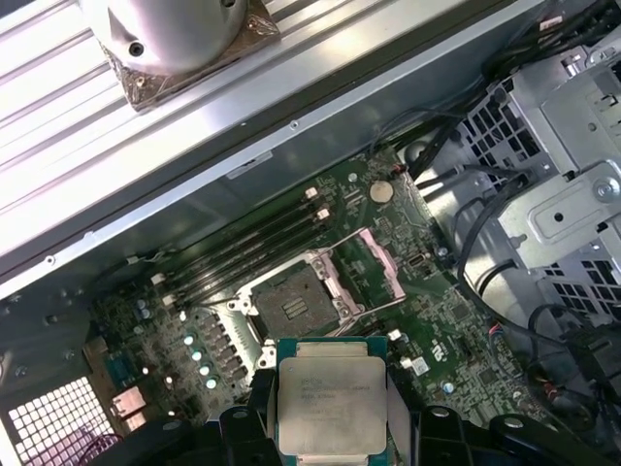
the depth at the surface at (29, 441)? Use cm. 22.4 cm
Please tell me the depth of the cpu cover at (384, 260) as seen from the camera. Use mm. 329 mm
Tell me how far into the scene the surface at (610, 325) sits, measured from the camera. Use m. 0.272 m
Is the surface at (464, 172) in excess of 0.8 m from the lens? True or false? false
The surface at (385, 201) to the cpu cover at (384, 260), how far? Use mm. 51 mm
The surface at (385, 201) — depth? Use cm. 33.0 cm
